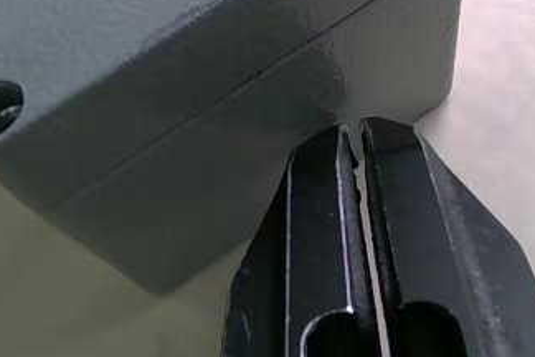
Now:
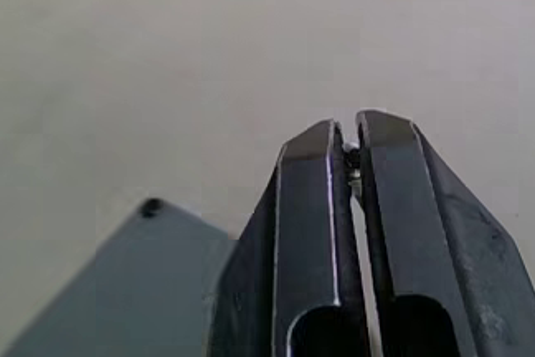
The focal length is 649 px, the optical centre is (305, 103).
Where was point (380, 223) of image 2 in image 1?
on the gripper
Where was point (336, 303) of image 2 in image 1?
on the gripper
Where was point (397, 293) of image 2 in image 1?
on the gripper
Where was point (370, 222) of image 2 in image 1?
on the gripper
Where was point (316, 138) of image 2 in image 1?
on the gripper
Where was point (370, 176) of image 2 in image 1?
on the gripper
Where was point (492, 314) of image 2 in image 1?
on the gripper
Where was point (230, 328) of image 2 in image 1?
on the gripper
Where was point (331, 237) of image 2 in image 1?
on the gripper
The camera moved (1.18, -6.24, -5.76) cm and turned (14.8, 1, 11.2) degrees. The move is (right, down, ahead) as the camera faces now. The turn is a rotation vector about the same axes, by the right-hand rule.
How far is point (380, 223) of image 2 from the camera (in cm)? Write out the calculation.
Match in image 1: it moves with the camera, so can't triangulate
Estimated depth ≈ 7.2 cm
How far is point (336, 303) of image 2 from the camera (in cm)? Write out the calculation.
Match in image 1: it moves with the camera, so can't triangulate
Estimated depth ≈ 6.5 cm
